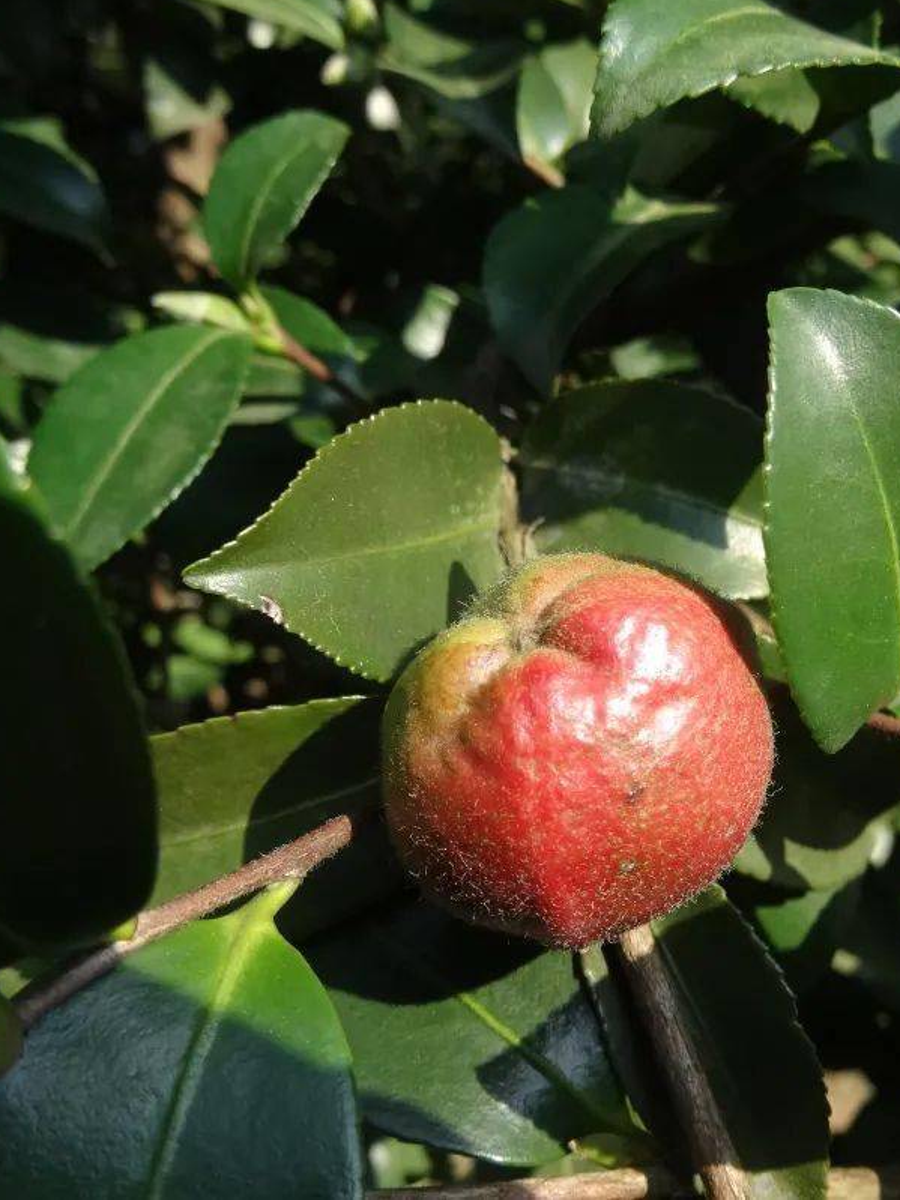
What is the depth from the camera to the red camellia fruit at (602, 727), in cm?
9.6
